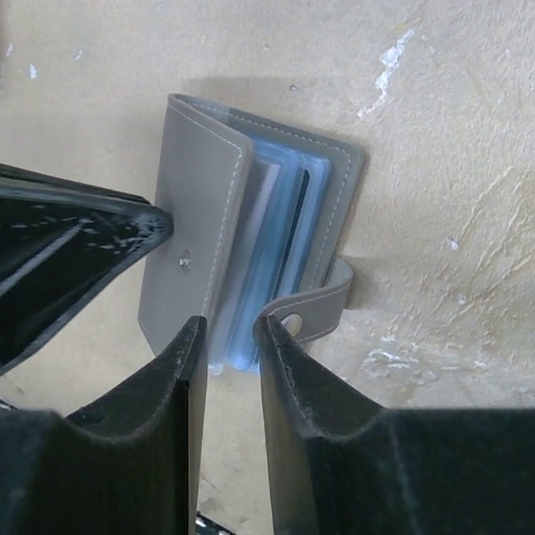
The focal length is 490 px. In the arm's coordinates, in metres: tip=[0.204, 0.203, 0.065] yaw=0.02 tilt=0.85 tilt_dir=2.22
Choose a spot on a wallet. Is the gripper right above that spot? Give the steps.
Wallet: pixel (246, 264)
Going straight down, the gripper lands at: (296, 293)
Error right in the picture ≈ -0.012 m
Error up in the picture ≈ 0.012 m
Picture right, in the arm's axes = (cos(yaw), sin(yaw)) = (cos(0.02), sin(0.02)) = (1.000, 0.020)
Picture up, in the arm's axes = (-sin(yaw), cos(yaw)) = (-0.020, 1.000)
Move = error right × picture right + error up × picture up = -0.012 × (1.000, 0.020) + 0.012 × (-0.020, 1.000) = (-0.012, 0.012) m
Target = tip + move = (0.204, 0.203) + (-0.012, 0.012) = (0.192, 0.215) m
Distance to move = √((-0.012)² + 0.012²) = 0.017 m
Lined up (within 0.02 m)? 0.017 < 0.02, so yes
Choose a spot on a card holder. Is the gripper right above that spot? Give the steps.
Card holder: pixel (210, 130)
Going straight down, the gripper lands at: (296, 293)
Error right in the picture ≈ -0.019 m
Error up in the picture ≈ 0.058 m
Picture right, in the arm's axes = (cos(yaw), sin(yaw)) = (cos(0.02), sin(0.02)) = (1.000, 0.020)
Picture up, in the arm's axes = (-sin(yaw), cos(yaw)) = (-0.020, 1.000)
Move = error right × picture right + error up × picture up = -0.019 × (1.000, 0.020) + 0.058 × (-0.020, 1.000) = (-0.020, 0.058) m
Target = tip + move = (0.204, 0.203) + (-0.020, 0.058) = (0.184, 0.261) m
Distance to move = √((-0.020)² + 0.058²) = 0.061 m
Lined up (within 0.02 m)? 0.061 ≥ 0.02, so no
